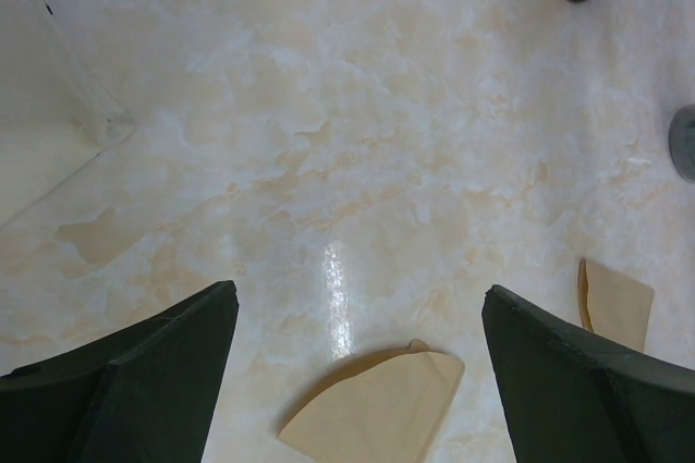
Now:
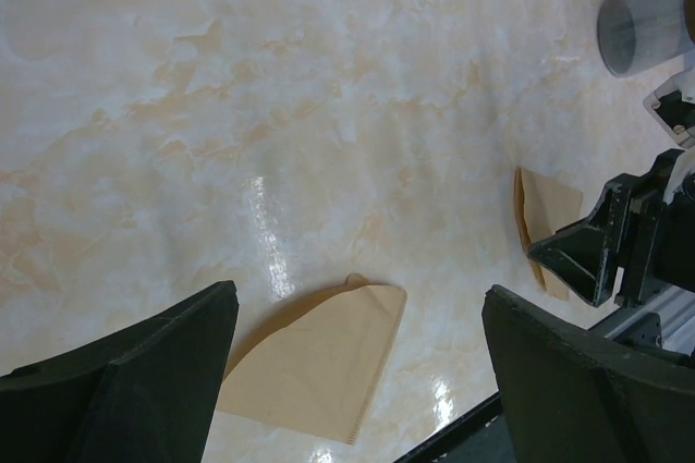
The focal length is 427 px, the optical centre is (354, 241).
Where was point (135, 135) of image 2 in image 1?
[255, 204]
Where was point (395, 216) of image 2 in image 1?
[460, 291]
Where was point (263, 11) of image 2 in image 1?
[363, 115]
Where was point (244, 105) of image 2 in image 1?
[340, 186]
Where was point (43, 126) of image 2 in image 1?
[193, 193]
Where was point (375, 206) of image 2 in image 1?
[441, 281]
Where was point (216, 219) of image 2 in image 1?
[306, 276]
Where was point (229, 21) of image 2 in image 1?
[337, 121]
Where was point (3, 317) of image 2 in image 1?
hidden
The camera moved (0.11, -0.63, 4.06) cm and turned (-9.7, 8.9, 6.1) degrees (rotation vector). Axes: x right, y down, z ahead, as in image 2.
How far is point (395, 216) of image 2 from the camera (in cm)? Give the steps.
Same point in image 1: (460, 291)
Lens distortion: small
Corrected for the turn = (460, 291) rotated by (9.7, -8.9, -6.1) degrees = (392, 210)
Disparity in y = 210 - 216 = -6 px, too small to triangulate
Estimated depth: about 30.9 cm
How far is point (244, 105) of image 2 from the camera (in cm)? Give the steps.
Same point in image 1: (340, 186)
Lens distortion: small
Corrected for the turn = (340, 186) rotated by (9.7, -8.9, -6.1) degrees = (261, 114)
Disparity in x = 261 - 244 = 17 px
Pixels from centre = 261 - 354 = -93 px
Depth = (focal length * move right - pixels from centre * move ahead) / disparity = (427 * 0.11 - (-93) * 4.06) / 17 = (46.97 - (-377.58)) / 17 = 424.55 / 17 = 25.0 cm
